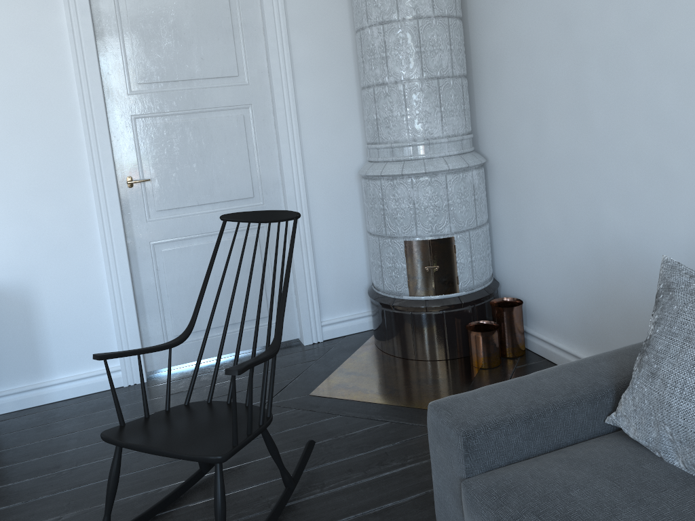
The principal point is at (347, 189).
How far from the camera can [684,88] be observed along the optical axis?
2.13 meters

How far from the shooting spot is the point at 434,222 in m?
3.16

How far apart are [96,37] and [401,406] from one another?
2.47 metres

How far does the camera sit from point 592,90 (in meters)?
2.56

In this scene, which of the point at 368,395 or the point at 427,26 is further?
the point at 427,26

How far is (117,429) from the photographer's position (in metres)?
2.01

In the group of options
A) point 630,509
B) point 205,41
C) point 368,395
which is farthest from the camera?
point 205,41

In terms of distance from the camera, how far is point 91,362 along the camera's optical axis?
329cm

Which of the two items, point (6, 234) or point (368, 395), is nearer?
point (368, 395)

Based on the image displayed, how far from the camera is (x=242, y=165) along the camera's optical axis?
354cm

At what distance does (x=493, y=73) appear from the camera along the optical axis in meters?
3.23

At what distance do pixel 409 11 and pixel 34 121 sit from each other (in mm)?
2030

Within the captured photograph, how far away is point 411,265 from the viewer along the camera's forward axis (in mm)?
3220

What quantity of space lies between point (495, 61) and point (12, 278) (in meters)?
2.80

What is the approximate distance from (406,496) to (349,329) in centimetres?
167

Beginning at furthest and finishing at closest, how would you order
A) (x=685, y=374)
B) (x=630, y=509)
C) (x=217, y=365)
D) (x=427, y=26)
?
(x=427, y=26)
(x=217, y=365)
(x=685, y=374)
(x=630, y=509)

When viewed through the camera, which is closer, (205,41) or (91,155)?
(91,155)

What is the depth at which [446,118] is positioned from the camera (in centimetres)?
318

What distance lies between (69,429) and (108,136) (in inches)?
58.4

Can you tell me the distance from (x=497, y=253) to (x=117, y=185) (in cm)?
218

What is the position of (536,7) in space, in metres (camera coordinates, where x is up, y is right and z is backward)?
(0.86, 0.89, -2.83)

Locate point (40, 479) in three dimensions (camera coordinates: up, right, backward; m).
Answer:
(-1.20, -1.27, -2.47)

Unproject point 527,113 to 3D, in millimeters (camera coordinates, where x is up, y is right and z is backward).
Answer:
(380, 905, -3002)
